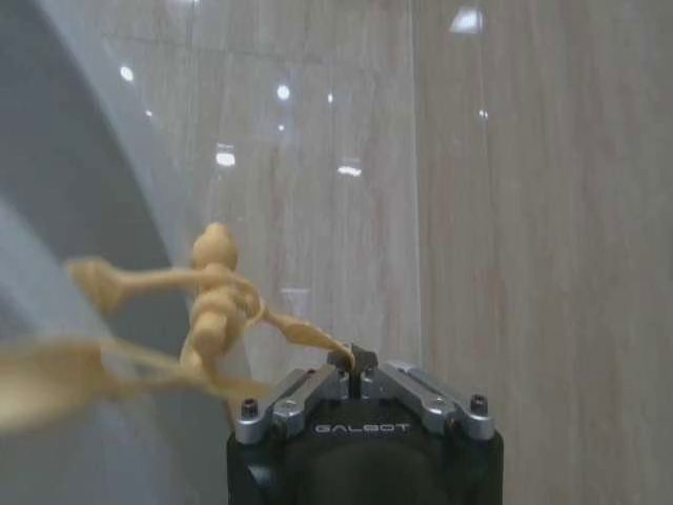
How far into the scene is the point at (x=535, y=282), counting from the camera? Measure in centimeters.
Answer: It's roughly 42.4 centimeters from the lens.
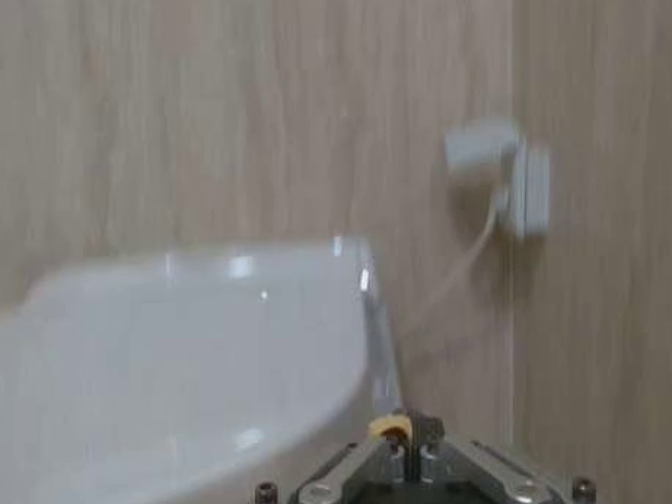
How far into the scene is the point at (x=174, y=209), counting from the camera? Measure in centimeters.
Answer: It's roughly 78.6 centimeters from the lens.
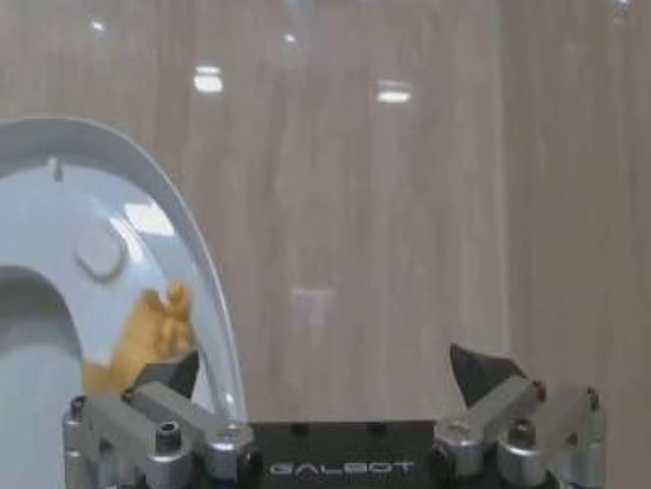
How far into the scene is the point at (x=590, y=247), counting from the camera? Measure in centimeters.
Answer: It's roughly 56.1 centimeters from the lens.
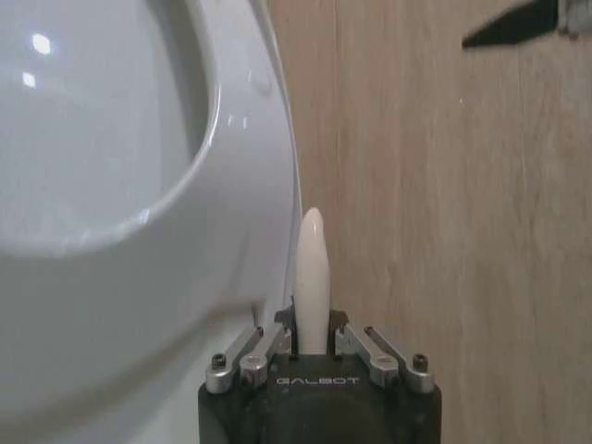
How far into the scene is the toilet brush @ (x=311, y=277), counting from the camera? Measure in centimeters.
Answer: It's roughly 17.4 centimeters from the lens.
